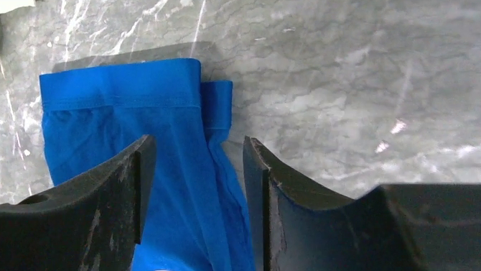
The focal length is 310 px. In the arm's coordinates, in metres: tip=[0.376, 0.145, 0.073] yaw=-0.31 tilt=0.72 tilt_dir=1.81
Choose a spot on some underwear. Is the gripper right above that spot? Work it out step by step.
Underwear: at (110, 103)
Where the gripper would land: (242, 110)
Offset right in the image ≈ -0.094 m
Offset up in the image ≈ -0.002 m
Image right, in the arm's axes = (cos(yaw), sin(yaw)) = (cos(-0.31), sin(-0.31)) = (0.952, -0.305)
Image up, in the arm's axes = (-sin(yaw), cos(yaw)) = (0.305, 0.952)
Move = offset right × image right + offset up × image up = -0.094 × (0.952, -0.305) + (-0.002) × (0.305, 0.952) = (-0.090, 0.027) m
Goal = tip + move = (0.376, 0.145) + (-0.090, 0.027) = (0.286, 0.172) m
Distance to move = √((-0.090)² + 0.027²) = 0.094 m
Lined up (within 0.02 m)? 0.094 ≥ 0.02, so no
